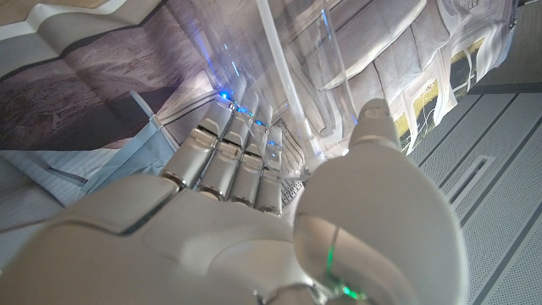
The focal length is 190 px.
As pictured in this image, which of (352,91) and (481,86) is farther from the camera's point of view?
(481,86)

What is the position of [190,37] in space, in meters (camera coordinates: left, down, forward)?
(0.181, -0.258, 0.439)

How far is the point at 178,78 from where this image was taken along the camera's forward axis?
1.404ft

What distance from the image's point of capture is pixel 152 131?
0.38 metres

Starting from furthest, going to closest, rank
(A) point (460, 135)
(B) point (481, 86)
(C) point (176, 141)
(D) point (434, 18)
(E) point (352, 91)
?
(B) point (481, 86), (A) point (460, 135), (D) point (434, 18), (E) point (352, 91), (C) point (176, 141)

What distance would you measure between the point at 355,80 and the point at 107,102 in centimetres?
56.5

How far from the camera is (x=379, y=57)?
1.769 feet

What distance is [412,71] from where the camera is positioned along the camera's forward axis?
0.61m

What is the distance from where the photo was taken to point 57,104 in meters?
0.30

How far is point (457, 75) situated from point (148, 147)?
3.764ft

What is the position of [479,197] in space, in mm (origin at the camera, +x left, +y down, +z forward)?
(-1310, 233, 1160)

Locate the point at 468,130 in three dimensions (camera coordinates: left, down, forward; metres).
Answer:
(-1.612, -0.200, 1.504)

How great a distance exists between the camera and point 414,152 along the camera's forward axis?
1564 mm

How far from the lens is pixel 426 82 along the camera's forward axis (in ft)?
2.13

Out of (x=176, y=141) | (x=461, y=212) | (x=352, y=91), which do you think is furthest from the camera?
(x=461, y=212)

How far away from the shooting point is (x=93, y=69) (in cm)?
32.5

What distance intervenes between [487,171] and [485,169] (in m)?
0.01

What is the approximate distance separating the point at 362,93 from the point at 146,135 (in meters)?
0.55

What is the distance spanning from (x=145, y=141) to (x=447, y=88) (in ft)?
3.47

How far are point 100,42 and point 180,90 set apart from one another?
0.14 m

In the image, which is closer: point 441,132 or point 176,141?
point 176,141

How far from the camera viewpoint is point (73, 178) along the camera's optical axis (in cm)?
35.8
